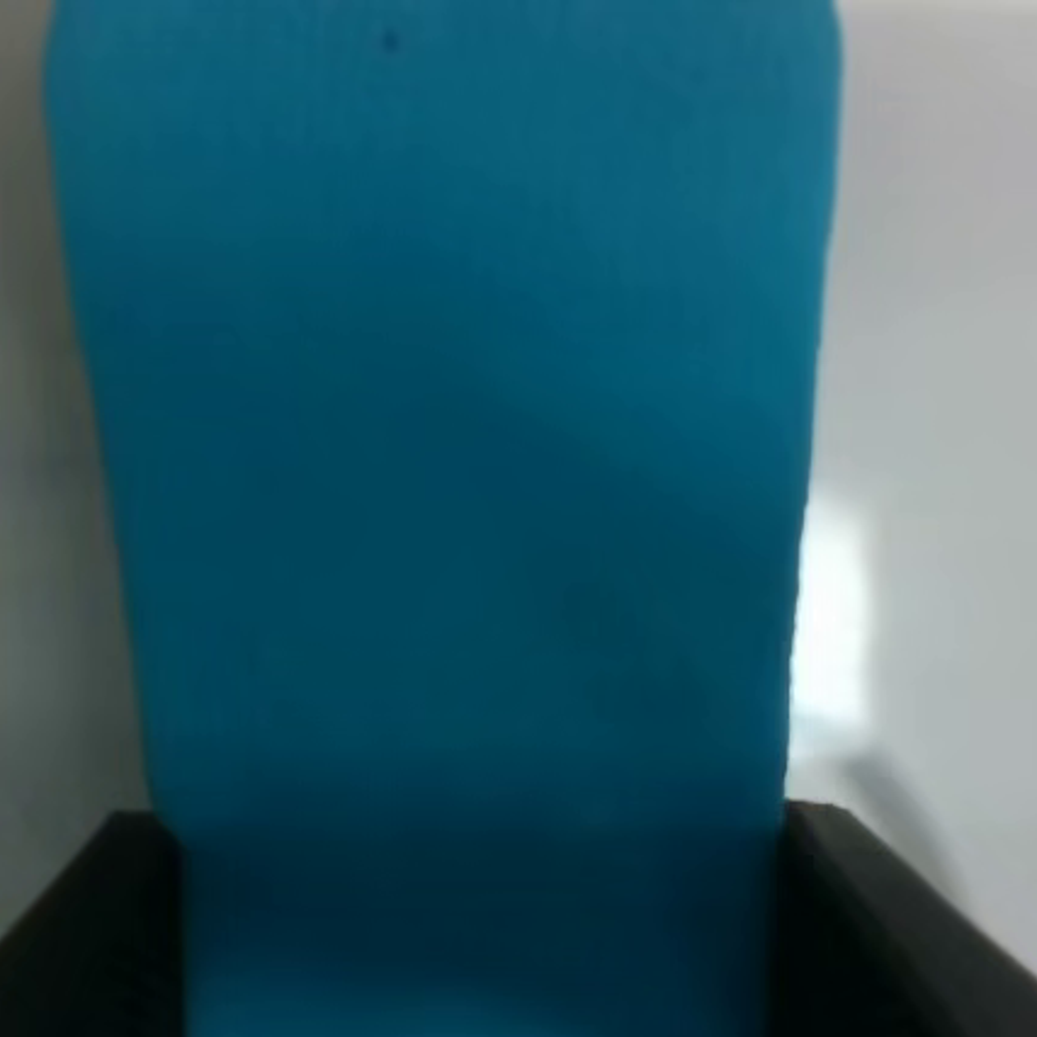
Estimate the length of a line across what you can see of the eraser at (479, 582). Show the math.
Real size ~ 4.7 cm
Edges: (125, 582), (795, 582)
Apparent size = 795 - 125 = 670 px
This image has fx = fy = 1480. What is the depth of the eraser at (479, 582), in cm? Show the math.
Depth = focal length * real size / apparent size = 1480 * 4.7 / 670 = 10.4 cm
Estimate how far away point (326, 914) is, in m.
0.11
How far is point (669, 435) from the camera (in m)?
0.10
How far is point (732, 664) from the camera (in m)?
0.10
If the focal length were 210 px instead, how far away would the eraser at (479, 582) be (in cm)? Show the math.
Depth = focal length * real size / apparent size = 210 * 4.7 / 670 = 1.5 cm
